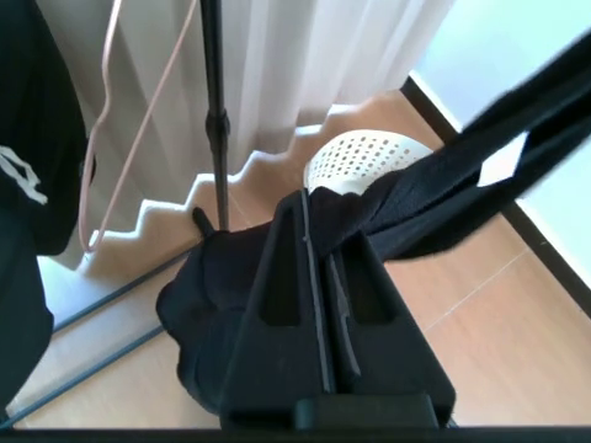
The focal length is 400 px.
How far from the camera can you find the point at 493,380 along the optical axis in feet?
4.367

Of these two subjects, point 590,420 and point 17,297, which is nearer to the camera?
point 17,297

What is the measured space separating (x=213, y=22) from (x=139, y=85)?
0.433m

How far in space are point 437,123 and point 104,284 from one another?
1349 millimetres

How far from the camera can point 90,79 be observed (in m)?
0.717

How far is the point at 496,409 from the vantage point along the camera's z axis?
4.265 feet

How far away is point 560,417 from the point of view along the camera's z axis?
1.316 meters

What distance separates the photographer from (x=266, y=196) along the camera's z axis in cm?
145.3

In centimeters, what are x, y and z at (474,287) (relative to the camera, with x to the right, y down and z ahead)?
(62.7, 23.2, 143.8)

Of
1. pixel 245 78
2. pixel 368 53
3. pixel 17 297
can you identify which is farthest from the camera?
pixel 368 53

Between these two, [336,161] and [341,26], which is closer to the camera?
[341,26]

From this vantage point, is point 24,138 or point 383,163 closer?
point 24,138

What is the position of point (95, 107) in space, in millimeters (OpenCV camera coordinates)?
(-408, -232, 802)

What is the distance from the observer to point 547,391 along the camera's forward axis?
134.0 centimetres

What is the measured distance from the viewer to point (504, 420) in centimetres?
128.6

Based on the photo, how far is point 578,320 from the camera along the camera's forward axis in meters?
1.441

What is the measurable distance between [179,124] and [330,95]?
587 millimetres

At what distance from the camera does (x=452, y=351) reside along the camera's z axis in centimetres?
135.0

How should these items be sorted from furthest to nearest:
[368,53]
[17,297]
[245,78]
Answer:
[368,53], [245,78], [17,297]

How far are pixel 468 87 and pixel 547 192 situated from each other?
0.438m

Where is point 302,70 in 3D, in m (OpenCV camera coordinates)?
(0.015, -0.411, 1.098)

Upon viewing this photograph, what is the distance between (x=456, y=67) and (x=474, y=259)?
67.8cm

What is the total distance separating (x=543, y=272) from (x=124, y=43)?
59.87 inches
